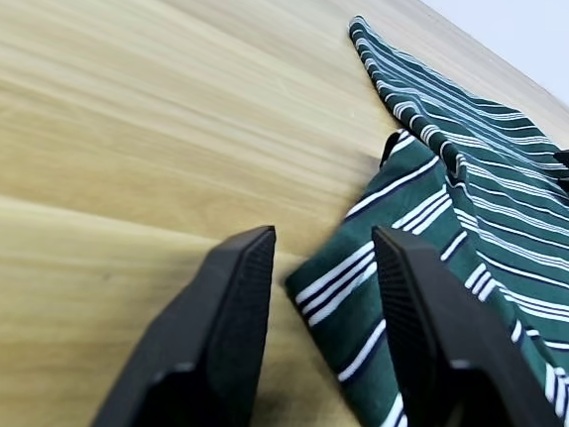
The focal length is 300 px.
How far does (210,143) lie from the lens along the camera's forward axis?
13.5 centimetres

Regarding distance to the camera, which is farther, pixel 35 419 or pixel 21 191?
pixel 21 191

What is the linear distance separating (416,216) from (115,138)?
134 mm

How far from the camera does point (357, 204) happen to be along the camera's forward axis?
0.138 meters

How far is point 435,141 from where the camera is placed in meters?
0.203

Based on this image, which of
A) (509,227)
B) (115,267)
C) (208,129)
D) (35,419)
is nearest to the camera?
(35,419)

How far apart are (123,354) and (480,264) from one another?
6.46 inches

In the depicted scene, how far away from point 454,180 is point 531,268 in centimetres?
7.2

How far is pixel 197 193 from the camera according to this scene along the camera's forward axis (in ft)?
0.388

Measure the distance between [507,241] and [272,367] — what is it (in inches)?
6.72

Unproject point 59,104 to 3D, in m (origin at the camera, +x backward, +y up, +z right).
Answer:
(-0.114, 0.040, -0.082)

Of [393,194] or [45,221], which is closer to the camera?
[45,221]

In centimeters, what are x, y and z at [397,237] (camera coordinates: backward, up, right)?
(-8.1, -0.7, 3.1)

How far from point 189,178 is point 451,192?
14.5 centimetres

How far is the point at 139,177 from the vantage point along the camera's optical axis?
0.367 feet

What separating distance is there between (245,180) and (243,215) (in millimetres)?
19

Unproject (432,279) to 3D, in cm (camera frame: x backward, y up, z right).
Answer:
(-6.4, -1.5, 3.2)

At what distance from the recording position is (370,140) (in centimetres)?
19.8

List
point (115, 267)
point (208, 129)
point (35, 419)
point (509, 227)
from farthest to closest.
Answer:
point (509, 227) > point (208, 129) > point (115, 267) > point (35, 419)

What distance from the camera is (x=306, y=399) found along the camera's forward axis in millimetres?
94

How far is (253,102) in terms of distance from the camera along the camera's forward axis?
16.4 centimetres

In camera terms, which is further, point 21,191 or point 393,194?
point 393,194

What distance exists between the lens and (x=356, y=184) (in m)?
0.164
